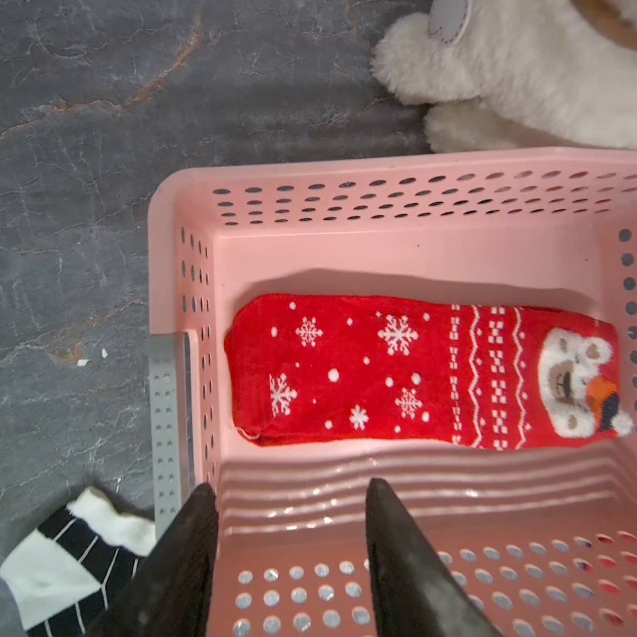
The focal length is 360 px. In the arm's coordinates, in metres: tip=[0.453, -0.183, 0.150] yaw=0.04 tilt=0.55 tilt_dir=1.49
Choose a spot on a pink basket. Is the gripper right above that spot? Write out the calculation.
Pink basket: at (444, 165)
Where the gripper would land: (277, 412)
Offset right in the image ≈ 0.074 m
Offset up in the image ≈ 0.114 m
Image right, in the arm's axes = (cos(yaw), sin(yaw)) = (cos(0.04), sin(0.04)) = (0.999, 0.040)
Image up, in the arm's axes = (-sin(yaw), cos(yaw)) = (-0.040, 0.999)
Move = offset right × image right + offset up × image up = 0.074 × (0.999, 0.040) + 0.114 × (-0.040, 0.999) = (0.069, 0.117) m
Target = tip + move = (0.453, -0.183) + (0.069, 0.117) = (0.522, -0.066) m
Distance to move = √(0.069² + 0.117²) = 0.136 m
Lined up (within 0.02 m)? 0.136 ≥ 0.02, so no
